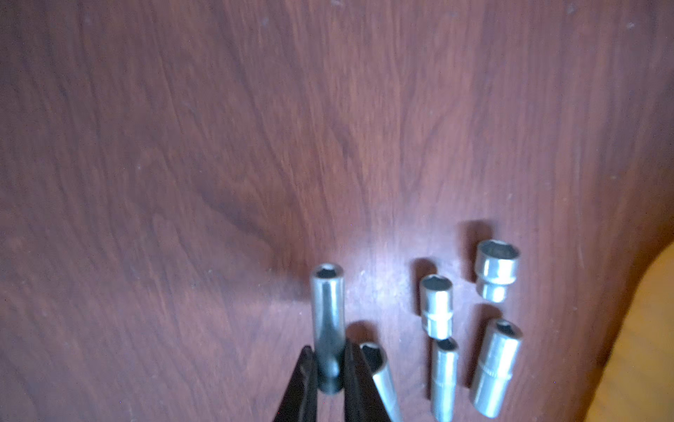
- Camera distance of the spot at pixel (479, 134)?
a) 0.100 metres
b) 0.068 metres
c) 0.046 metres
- a
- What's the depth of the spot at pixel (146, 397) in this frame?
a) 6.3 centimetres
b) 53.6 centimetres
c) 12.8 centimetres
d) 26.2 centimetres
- c
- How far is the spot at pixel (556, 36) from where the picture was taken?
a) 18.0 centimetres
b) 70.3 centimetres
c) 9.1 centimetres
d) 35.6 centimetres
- c
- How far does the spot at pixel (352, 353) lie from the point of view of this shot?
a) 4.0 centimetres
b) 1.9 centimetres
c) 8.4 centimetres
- c
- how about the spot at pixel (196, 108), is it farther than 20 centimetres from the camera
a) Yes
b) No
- b
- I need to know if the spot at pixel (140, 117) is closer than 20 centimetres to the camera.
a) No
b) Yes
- b
